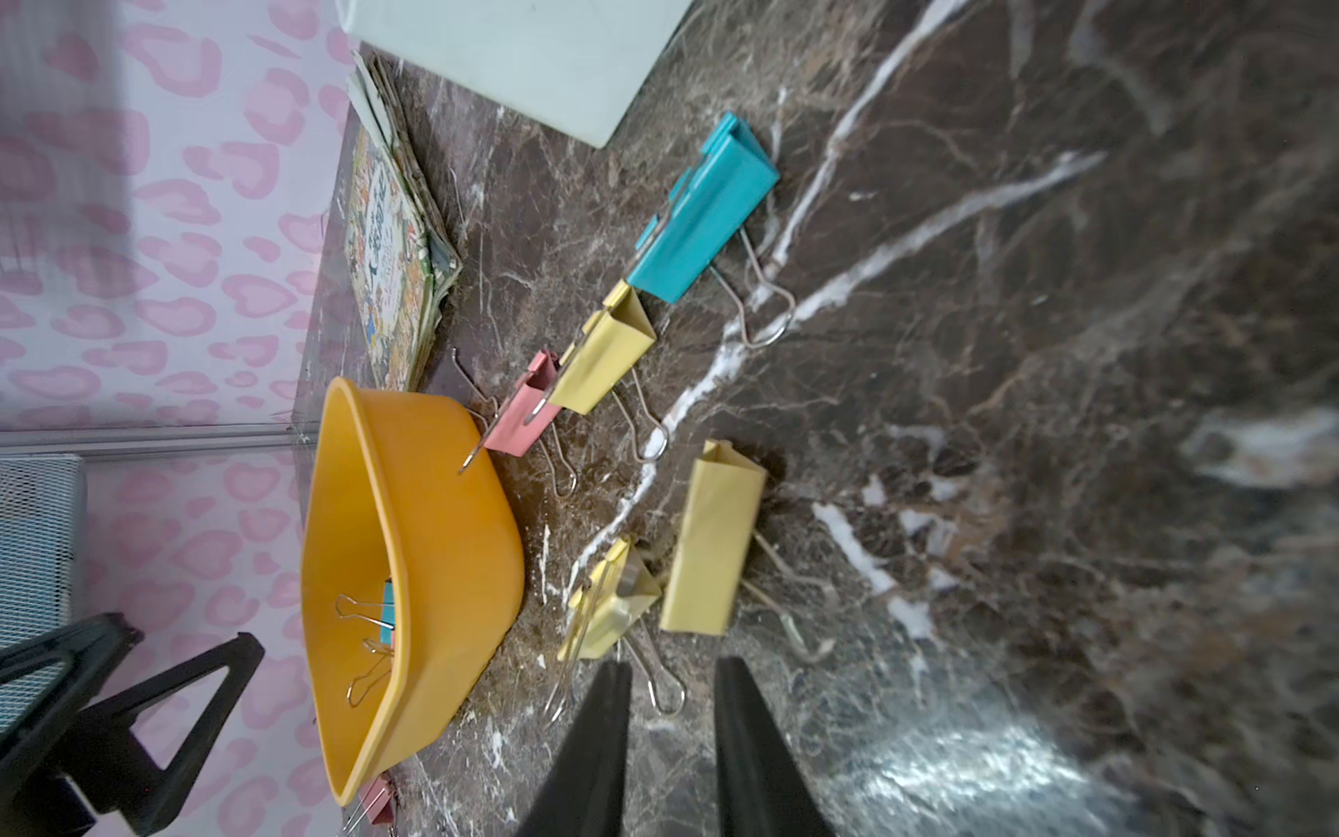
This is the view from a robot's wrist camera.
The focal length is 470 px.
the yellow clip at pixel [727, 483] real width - 2 centimeters.
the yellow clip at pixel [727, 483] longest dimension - 6 centimeters.
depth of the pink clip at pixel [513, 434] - 23 centimeters.
